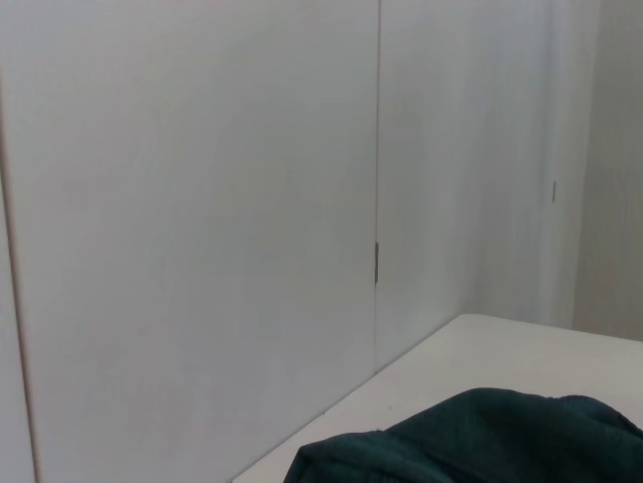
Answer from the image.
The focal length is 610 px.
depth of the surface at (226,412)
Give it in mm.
Maybe 453mm.
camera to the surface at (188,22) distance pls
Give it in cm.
About 37.4cm from the camera.
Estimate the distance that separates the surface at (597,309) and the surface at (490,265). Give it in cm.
The distance is about 78.3cm.
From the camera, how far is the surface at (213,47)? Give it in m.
0.394m, roughly.
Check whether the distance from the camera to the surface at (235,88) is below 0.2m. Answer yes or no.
no
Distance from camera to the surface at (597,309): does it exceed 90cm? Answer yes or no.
yes
